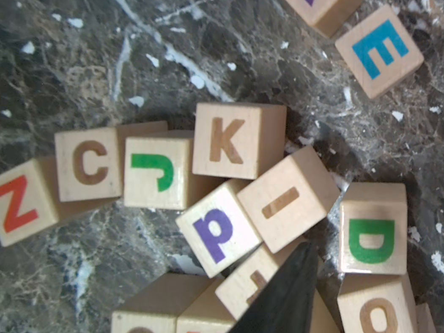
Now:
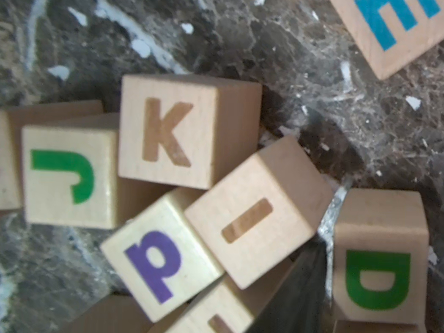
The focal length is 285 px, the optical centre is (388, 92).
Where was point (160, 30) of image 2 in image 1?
[211, 68]
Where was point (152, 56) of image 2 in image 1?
[205, 87]
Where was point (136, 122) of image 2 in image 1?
[205, 134]
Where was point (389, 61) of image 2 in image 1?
[376, 86]
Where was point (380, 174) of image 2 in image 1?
[374, 170]
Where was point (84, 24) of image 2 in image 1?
[157, 65]
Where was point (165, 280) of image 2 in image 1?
[221, 245]
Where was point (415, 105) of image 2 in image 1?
[399, 118]
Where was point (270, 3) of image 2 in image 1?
[292, 46]
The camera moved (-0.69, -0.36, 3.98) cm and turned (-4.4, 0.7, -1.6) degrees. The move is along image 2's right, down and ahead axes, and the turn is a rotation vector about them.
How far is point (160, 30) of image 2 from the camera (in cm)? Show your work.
In image 1: (211, 68)
Lens distortion: small
With the camera's turn undone = (211, 68) rotated by (4.4, -0.7, 1.6) degrees = (205, 40)
Shift in x = 205 - 160 = 45 px
Pixels from centre = 205 - 388 = -183 px
Depth = (focal length * move right - pixels from centre * move ahead) / shift = (285 * (-0.69) - (-183) * 3.98) / 45 = (-196.65 - (-728.34)) / 45 = 531.69 / 45 = 11.8 cm
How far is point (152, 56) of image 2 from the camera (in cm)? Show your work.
In image 1: (205, 87)
Lens distortion: small
With the camera's turn undone = (205, 87) rotated by (4.4, -0.7, 1.6) degrees = (200, 60)
Shift in x = 200 - 152 = 48 px
Pixels from centre = 200 - 388 = -188 px
Depth = (focal length * move right - pixels from centre * move ahead) / shift = (285 * (-0.69) - (-188) * 3.98) / 48 = (-196.65 - (-748.24)) / 48 = 551.59 / 48 = 11.5 cm
